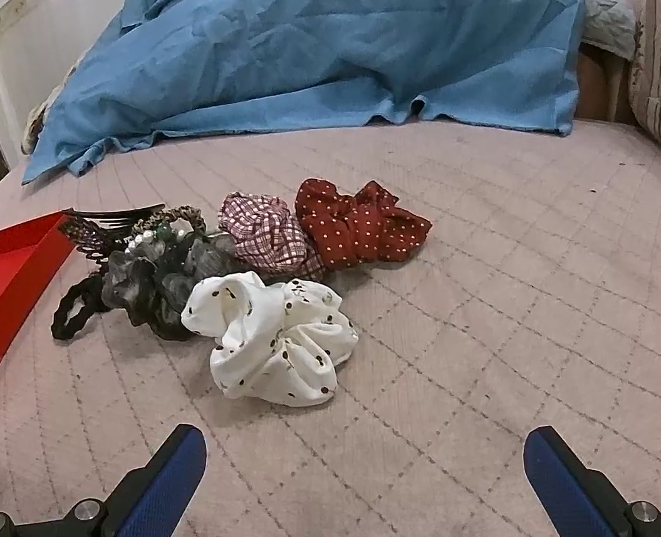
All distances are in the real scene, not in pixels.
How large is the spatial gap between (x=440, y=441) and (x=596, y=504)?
0.328 ft

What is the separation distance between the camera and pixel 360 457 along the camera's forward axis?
151mm

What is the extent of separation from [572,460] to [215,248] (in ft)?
0.66

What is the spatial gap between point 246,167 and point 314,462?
34.0 centimetres

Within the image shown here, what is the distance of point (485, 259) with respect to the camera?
0.806ft

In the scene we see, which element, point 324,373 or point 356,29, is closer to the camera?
point 324,373

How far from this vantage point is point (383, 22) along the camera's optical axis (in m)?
0.46

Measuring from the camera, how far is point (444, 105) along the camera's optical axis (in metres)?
0.50

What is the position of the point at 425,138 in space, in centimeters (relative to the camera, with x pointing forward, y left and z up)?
(42.6, -10.9, 15.5)

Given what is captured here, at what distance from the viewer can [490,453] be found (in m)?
0.14

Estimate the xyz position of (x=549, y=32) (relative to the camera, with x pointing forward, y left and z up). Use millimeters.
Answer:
(422, -306, 363)

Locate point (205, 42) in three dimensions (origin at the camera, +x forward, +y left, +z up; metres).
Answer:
(0.503, 0.199, 0.354)

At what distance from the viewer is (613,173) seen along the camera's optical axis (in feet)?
1.10

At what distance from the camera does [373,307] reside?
22.4 cm

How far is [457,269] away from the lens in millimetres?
240

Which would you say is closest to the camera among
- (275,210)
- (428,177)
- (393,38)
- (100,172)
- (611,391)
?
(611,391)

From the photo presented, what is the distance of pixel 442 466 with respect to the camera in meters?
0.14

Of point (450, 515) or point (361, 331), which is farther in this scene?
point (361, 331)

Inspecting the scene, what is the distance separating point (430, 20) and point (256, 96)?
10.96 inches

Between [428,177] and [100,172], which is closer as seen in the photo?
[428,177]

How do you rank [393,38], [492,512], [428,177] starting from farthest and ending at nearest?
1. [393,38]
2. [428,177]
3. [492,512]

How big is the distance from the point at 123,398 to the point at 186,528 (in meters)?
0.09
